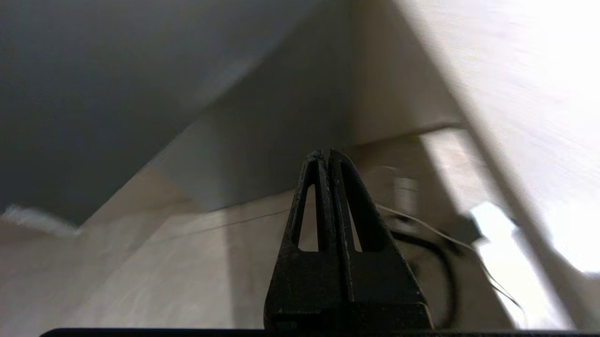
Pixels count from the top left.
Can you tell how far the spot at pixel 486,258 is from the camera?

about 102.1 cm

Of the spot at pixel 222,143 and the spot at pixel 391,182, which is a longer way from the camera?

the spot at pixel 391,182

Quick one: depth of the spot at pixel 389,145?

about 126.7 cm

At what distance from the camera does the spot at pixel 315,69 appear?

about 68.9 cm

